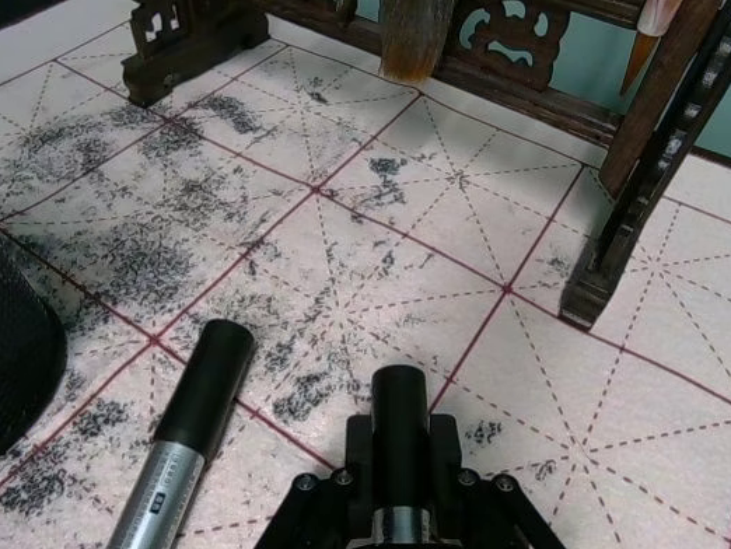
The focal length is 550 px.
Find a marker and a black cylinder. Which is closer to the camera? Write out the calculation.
Marker: pixel (189, 432), depth ≈ 16.8 cm
Black cylinder: pixel (401, 478), depth ≈ 14.2 cm
Comparison: 14.2 < 16.8
Answer: black cylinder
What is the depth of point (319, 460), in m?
0.18
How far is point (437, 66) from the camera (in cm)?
22.8
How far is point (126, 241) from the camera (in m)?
0.24
